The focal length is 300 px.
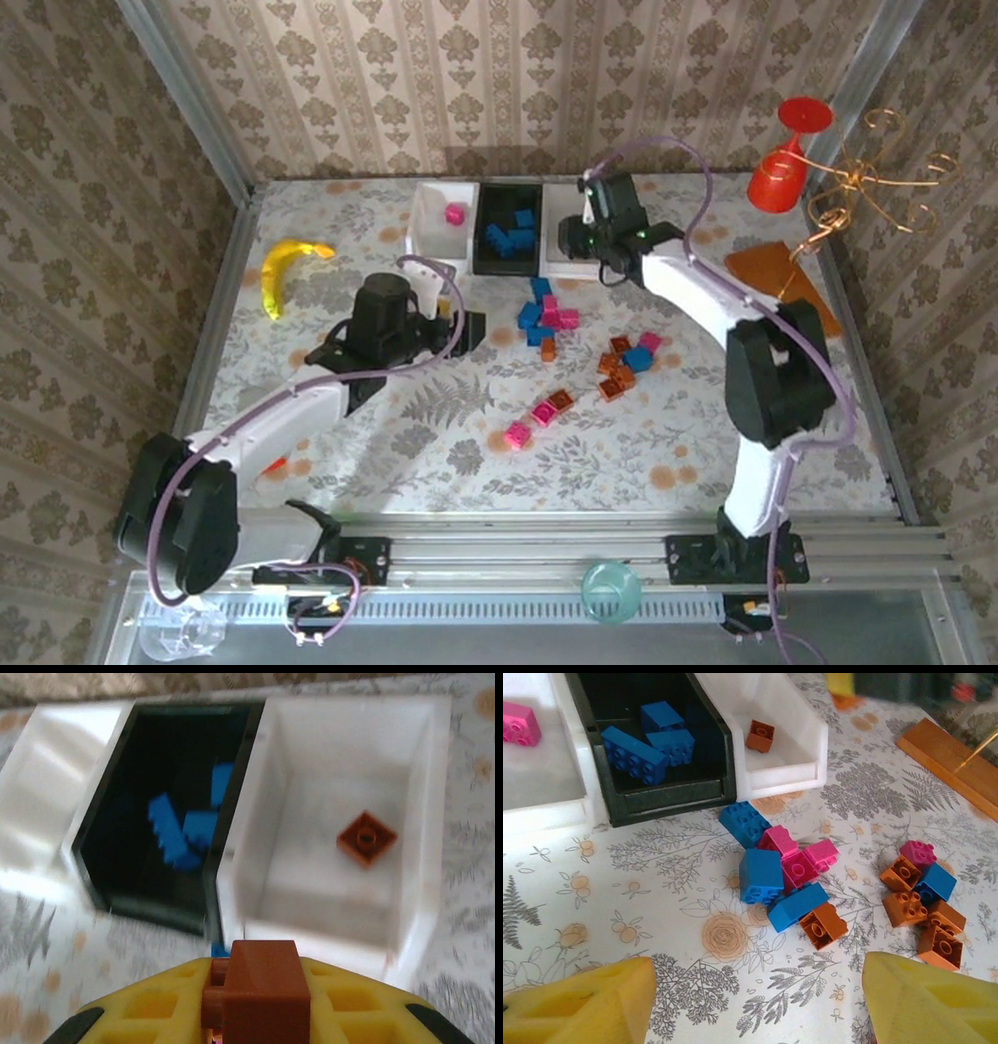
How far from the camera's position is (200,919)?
0.709 feet

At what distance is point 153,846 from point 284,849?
129 millimetres

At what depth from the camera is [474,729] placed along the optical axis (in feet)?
0.840

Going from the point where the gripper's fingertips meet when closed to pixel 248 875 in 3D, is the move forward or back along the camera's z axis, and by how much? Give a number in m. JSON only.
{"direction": "forward", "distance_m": 0.115}

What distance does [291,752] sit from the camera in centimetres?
25.2

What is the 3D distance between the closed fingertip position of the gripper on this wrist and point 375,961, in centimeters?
11.6

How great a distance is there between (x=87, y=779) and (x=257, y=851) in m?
0.253

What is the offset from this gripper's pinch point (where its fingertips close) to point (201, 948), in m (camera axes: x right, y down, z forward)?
(-0.042, 0.041, 0.161)

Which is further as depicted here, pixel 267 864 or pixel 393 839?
pixel 267 864

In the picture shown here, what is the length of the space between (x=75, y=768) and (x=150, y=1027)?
359 millimetres

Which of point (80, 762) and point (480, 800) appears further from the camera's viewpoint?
point (80, 762)

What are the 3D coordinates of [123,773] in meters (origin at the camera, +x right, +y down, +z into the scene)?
(-0.105, -0.070, 0.249)

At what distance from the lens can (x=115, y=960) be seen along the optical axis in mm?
271

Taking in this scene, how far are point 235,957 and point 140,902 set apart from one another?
0.562ft

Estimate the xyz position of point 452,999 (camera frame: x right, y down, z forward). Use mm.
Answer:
(135, 94, 198)

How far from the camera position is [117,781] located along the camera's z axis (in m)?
0.244

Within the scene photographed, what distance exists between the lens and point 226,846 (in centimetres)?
19.0

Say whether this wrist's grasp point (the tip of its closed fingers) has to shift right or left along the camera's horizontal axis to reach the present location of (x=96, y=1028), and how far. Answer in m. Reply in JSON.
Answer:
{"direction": "left", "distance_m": 0.030}

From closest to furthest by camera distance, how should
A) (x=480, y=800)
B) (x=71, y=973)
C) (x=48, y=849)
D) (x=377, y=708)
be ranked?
(x=377, y=708)
(x=480, y=800)
(x=71, y=973)
(x=48, y=849)

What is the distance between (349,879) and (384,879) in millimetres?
26

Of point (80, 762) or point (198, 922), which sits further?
point (80, 762)

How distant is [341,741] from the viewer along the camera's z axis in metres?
0.231

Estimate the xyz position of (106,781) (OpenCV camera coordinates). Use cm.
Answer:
(-11.3, -6.0, 23.7)

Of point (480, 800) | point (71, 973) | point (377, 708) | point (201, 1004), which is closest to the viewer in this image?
point (201, 1004)

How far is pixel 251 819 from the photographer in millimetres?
198

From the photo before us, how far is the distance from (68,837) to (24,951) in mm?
158

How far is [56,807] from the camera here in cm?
32.4
